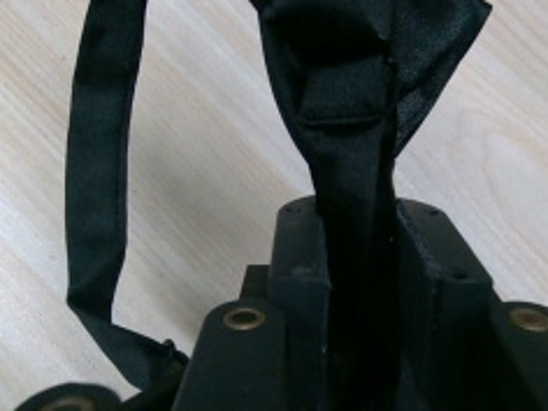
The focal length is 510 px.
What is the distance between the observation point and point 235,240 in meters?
0.176

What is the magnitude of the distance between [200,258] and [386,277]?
0.094 metres

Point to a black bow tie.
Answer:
(368,59)

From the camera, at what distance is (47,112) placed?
0.180 m

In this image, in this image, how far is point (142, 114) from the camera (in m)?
0.182

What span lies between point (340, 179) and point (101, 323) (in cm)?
9.7

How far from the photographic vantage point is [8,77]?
0.181 metres

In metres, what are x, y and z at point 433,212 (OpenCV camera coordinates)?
(0.030, 0.001, 0.094)

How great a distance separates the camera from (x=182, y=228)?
175 mm

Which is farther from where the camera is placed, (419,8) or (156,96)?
(156,96)

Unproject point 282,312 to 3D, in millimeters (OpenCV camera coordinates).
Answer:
(1, 15, 73)

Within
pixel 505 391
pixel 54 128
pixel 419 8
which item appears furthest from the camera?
pixel 54 128

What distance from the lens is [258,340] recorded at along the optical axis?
67 mm

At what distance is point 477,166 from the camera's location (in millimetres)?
187

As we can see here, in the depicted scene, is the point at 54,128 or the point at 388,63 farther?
the point at 54,128

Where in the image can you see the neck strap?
[101, 149]

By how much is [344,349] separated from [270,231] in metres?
0.088

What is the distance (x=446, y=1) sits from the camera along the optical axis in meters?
0.083
